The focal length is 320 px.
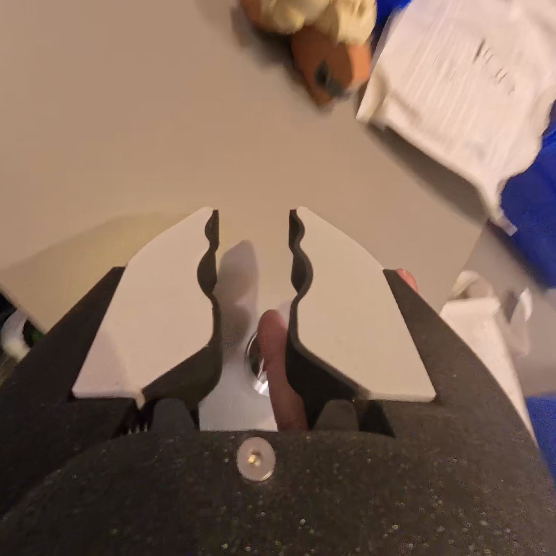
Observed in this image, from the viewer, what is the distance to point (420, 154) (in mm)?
258

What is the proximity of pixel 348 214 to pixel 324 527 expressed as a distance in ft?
0.613

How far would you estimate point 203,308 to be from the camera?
0.266 feet

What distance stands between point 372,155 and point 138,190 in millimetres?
167

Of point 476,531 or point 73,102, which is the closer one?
point 476,531

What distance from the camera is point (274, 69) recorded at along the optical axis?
20.3 centimetres

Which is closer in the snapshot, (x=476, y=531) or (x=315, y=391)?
(x=476, y=531)

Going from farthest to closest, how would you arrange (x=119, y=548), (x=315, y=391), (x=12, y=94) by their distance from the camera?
(x=12, y=94) → (x=315, y=391) → (x=119, y=548)

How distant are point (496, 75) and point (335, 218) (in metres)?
0.199

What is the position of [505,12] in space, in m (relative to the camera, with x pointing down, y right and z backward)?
(-0.256, 0.216, -0.294)

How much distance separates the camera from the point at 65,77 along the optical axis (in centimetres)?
14.4

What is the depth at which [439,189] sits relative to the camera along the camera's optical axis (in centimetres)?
26.0

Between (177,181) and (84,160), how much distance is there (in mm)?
45

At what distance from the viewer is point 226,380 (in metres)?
0.164

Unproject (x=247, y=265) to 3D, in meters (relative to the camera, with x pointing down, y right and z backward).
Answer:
(-0.009, -0.017, -0.177)

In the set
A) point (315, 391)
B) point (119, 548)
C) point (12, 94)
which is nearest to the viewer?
point (119, 548)

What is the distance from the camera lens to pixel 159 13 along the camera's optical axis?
0.559 ft

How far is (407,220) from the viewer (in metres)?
0.239

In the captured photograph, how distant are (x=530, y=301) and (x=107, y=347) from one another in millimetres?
474

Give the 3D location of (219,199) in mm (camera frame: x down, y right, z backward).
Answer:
(-45, -33, -174)

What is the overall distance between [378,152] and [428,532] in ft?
0.766

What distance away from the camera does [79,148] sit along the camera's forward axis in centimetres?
14.4

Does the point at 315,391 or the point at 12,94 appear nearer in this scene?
the point at 315,391
